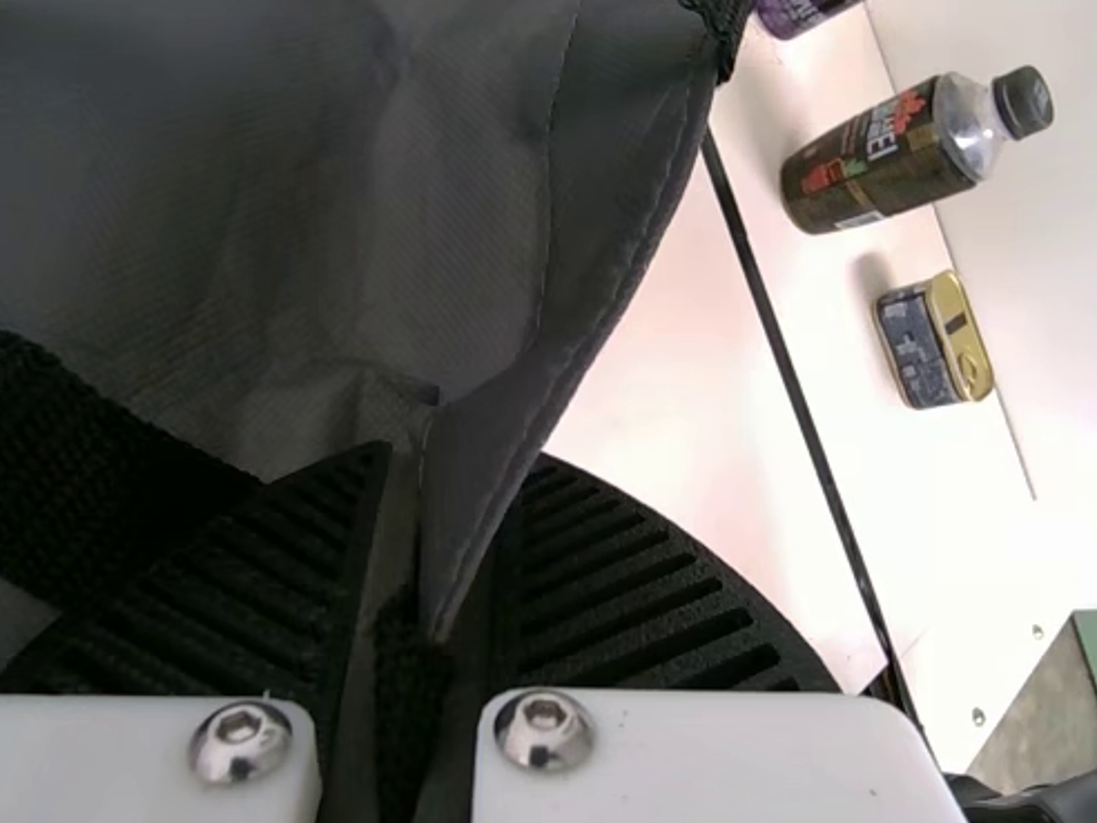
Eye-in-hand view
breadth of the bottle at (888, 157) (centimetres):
7
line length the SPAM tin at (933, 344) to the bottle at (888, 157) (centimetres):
16
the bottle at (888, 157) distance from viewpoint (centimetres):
56
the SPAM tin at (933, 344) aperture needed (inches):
3
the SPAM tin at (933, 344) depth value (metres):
0.64
